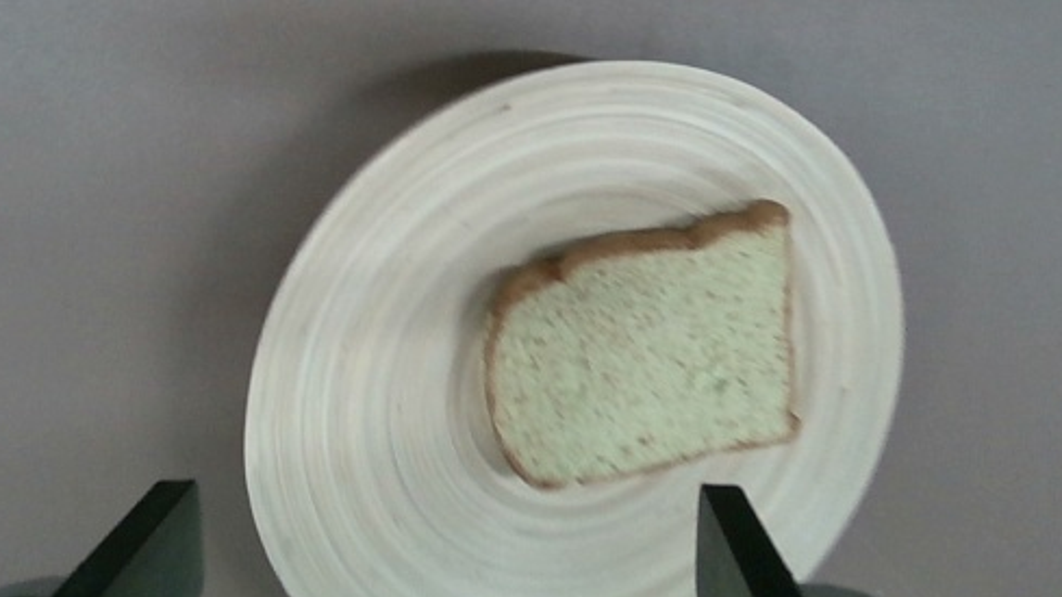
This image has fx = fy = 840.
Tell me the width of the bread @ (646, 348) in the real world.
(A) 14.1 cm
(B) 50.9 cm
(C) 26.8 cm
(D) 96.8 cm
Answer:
(A) 14.1 cm
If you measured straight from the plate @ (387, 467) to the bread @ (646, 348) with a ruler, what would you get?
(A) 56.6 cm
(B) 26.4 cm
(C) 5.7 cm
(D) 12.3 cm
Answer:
(D) 12.3 cm
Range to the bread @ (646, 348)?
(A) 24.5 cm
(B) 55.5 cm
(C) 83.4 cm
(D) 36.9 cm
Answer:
(D) 36.9 cm
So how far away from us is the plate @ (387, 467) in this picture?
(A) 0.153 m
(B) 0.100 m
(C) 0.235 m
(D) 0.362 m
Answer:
(D) 0.362 m
